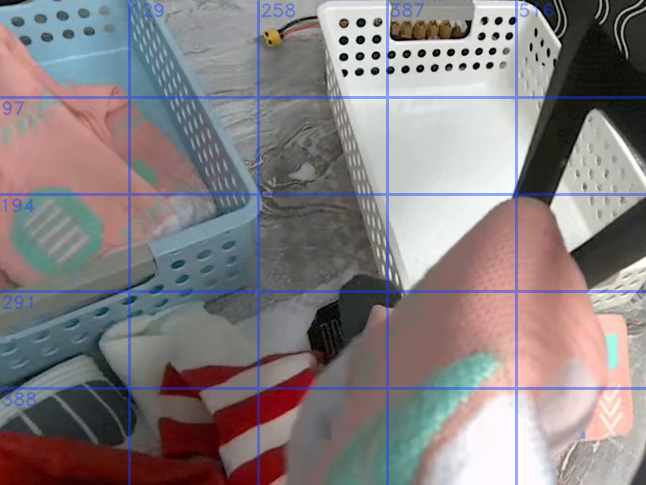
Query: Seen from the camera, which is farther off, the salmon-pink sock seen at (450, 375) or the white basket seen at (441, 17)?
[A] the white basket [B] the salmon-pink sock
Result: [A]
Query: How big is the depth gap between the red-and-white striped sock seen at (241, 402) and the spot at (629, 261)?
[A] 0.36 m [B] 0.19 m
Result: [B]
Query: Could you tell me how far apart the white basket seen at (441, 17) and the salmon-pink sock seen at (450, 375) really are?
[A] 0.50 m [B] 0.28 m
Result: [A]
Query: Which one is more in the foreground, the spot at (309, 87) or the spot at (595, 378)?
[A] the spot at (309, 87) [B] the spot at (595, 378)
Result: [B]
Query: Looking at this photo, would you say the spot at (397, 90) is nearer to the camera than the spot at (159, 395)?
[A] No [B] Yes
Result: [A]
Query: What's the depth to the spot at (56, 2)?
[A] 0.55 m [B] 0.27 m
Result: [A]
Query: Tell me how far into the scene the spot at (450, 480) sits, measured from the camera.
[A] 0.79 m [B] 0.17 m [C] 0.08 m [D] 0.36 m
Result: [C]
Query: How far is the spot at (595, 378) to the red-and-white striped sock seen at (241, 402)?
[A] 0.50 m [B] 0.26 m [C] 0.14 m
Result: [B]
